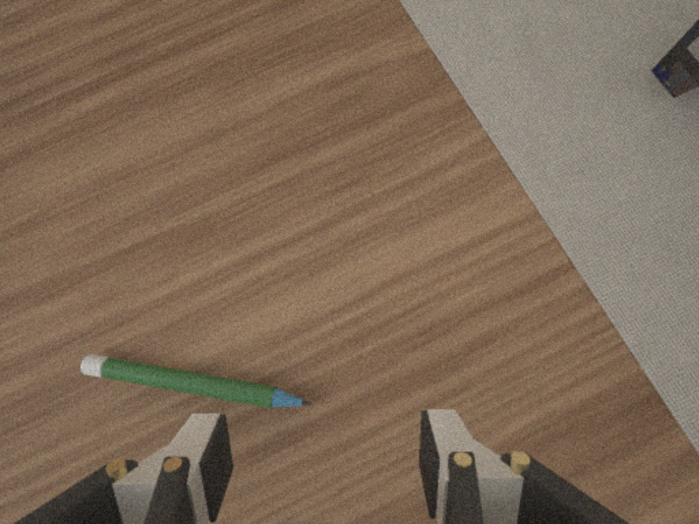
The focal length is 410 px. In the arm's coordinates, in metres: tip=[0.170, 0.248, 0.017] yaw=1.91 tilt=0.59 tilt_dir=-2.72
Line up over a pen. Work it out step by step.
Pen: pixel (189, 382)
Where the gripper would land: (342, 414)
Offset right in the picture ≈ -0.075 m
Offset up in the picture ≈ 0.017 m
Picture right, in the arm's axes = (cos(yaw), sin(yaw)) = (cos(1.91), sin(1.91)) = (-0.333, 0.943)
Picture up, in the arm's axes = (-sin(yaw), cos(yaw)) = (-0.943, -0.333)
Move = offset right × picture right + offset up × picture up = -0.075 × (-0.333, 0.943) + 0.017 × (-0.943, -0.333) = (0.009, -0.076) m
Target = tip + move = (0.170, 0.248) + (0.009, -0.076) = (0.179, 0.172) m
Distance to move = √(0.009² + (-0.076)²) = 0.077 m
Already lined up (within 0.02 m)? 0.077 ≥ 0.02, so no
